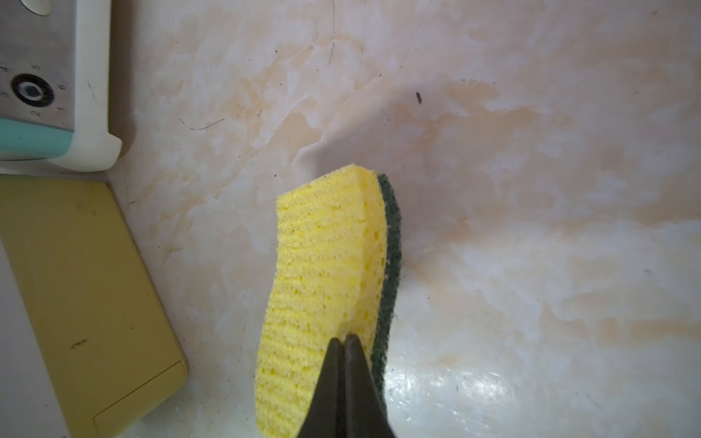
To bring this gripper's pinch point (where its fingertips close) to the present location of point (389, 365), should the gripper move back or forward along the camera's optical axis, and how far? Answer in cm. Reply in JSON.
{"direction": "forward", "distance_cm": 6.3}

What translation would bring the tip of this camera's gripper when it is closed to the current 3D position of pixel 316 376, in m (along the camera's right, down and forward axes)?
(-0.011, 0.011, 0.004)

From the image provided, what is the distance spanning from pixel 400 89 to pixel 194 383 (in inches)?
10.83

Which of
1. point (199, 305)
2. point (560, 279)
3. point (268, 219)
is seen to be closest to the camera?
point (560, 279)

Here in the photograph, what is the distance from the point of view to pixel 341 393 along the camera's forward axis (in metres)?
0.07

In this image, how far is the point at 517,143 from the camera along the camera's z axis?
0.442 ft

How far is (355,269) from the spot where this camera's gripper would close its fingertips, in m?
0.03

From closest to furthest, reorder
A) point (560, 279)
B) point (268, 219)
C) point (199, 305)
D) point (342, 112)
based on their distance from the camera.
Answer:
point (560, 279) → point (342, 112) → point (268, 219) → point (199, 305)

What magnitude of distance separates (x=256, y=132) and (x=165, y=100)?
10.3 cm

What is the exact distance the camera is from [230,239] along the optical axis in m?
0.20

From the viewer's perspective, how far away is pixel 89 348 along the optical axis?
180mm

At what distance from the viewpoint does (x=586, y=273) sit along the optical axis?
0.413 ft

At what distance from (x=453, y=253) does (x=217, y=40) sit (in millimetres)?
231

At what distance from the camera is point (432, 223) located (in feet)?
0.49

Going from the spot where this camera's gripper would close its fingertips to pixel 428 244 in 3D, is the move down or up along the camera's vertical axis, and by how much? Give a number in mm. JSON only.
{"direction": "up", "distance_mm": 33}

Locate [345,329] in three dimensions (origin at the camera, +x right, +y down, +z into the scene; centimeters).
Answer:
(0.1, 4.2, 9.5)

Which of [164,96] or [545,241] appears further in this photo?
[164,96]

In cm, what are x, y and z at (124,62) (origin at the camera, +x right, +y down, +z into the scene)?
(-20.8, -13.3, 23.3)

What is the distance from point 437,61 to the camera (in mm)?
147

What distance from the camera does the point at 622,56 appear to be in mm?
121

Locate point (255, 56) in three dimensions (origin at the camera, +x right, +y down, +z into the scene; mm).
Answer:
(-67, -112, 187)

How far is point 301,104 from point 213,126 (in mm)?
81

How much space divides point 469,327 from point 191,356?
225 millimetres

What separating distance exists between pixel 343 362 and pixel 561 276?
0.12 metres

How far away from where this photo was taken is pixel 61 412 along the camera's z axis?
0.15 metres

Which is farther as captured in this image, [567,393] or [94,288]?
[94,288]

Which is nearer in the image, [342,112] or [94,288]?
[342,112]
